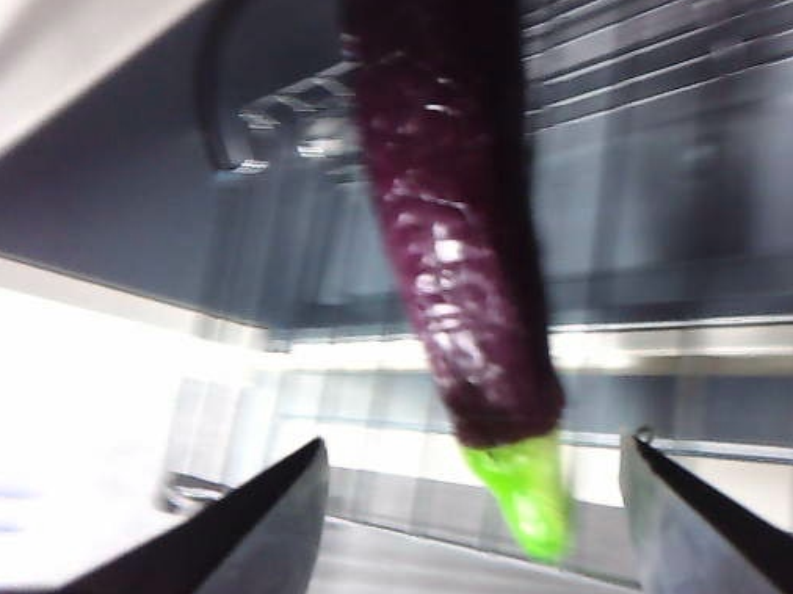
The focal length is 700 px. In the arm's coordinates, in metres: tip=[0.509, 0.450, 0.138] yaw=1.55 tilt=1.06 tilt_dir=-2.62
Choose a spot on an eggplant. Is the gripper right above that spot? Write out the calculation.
Eggplant: pixel (431, 35)
Going straight down, the gripper lands at: (518, 467)
Offset right in the image: about 0.017 m (measured parallel to the ground, though from here the point appears left of the landing spot)
Offset up in the image: about 0.069 m
Image right, in the arm's axes = (cos(yaw), sin(yaw)) = (cos(1.55), sin(1.55)) = (0.021, 1.000)
Image up, in the arm's axes = (-sin(yaw), cos(yaw)) = (-1.000, 0.021)
Move = offset right * image right + offset up * image up = 0.017 * (0.021, 1.000) + 0.069 * (-1.000, 0.021) = (-0.069, 0.018) m
Goal = tip + move = (0.509, 0.450) + (-0.069, 0.018) = (0.440, 0.468) m
Distance to move = sqrt((-0.069)^2 + 0.018^2) = 0.071 m
Lined up (within 0.02 m)? 0.071 >= 0.02, so no
